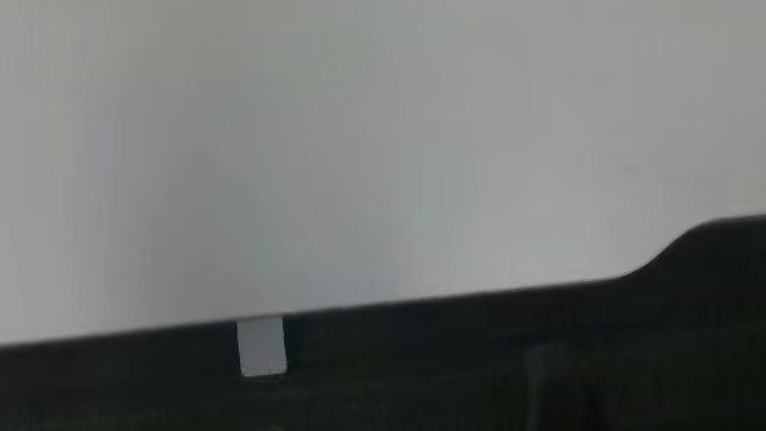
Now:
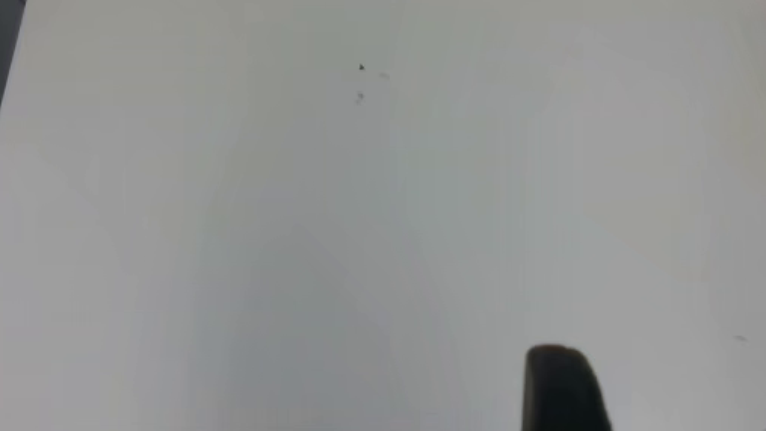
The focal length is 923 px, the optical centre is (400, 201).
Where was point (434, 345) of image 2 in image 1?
[340, 203]
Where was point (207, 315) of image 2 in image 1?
[104, 197]
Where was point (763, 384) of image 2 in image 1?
[657, 205]
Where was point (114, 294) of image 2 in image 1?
[1, 185]
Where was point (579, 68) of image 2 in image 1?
out of view
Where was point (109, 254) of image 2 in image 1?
out of view
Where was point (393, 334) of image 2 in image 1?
[298, 197]
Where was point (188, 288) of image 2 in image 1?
[79, 171]
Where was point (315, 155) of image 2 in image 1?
[192, 11]
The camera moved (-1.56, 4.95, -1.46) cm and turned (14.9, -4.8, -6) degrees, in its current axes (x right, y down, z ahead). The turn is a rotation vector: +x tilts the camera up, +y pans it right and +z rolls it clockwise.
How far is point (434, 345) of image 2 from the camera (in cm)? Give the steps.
In image 1: (340, 203)
Lens distortion: small
With the camera's turn undone = (340, 203) rotated by (-14.9, 4.8, 6) degrees = (404, 446)
Parallax in y = 446 - 345 = 101 px
Pixels from centre = 446 - 201 = 245 px
Depth = (focal length · move down - pixels from centre · move ahead) / parallax = (923 · 4.95 - 245 · (-1.46)) / 101 = (4568.85 - (-357.7)) / 101 = 4926.55 / 101 = 48.8 cm
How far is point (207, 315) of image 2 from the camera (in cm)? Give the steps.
In image 1: (104, 197)
Lens distortion: small
With the camera's turn undone = (104, 197) rotated by (-14.9, 4.8, 6) degrees = (170, 412)
Parallax in y = 412 - 315 = 97 px
Pixels from centre = 412 - 201 = 211 px
Depth = (focal length · move down - pixels from centre · move ahead) / parallax = (923 · 4.95 - 211 · (-1.46)) / 97 = (4568.85 - (-308.06)) / 97 = 4876.91 / 97 = 50.3 cm
